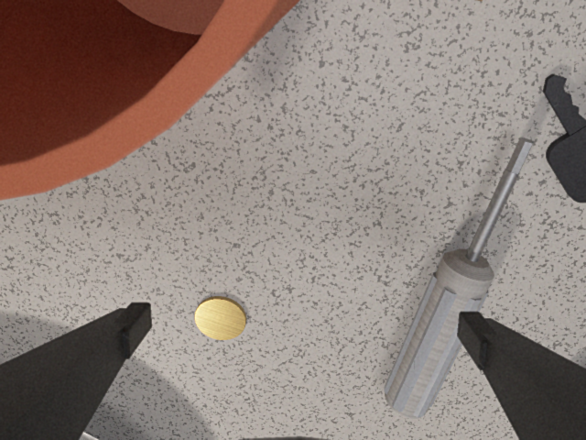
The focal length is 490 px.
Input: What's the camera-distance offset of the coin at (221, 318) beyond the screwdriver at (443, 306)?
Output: 1.1 inches
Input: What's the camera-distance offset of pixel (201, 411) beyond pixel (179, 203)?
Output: 1.8 inches
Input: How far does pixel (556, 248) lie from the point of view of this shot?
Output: 6.6 inches
